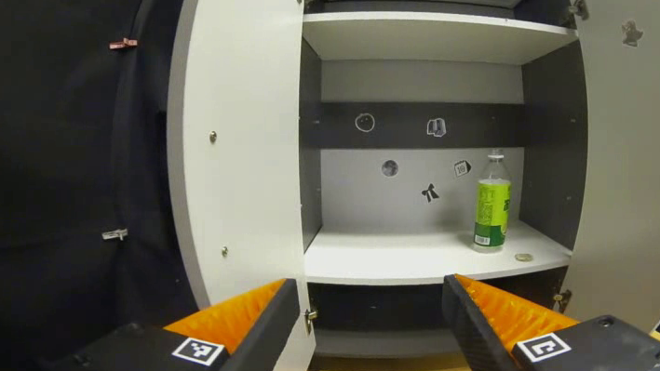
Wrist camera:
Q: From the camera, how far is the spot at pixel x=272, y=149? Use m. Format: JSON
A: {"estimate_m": 0.32}
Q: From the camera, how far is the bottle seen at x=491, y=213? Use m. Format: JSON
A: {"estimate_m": 0.47}
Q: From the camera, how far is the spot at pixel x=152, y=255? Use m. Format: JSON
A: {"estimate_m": 0.82}
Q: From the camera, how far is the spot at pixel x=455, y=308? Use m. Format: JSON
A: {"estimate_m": 0.12}
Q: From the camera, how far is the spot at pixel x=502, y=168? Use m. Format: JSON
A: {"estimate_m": 0.47}
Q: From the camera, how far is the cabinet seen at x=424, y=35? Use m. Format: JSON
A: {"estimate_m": 0.44}
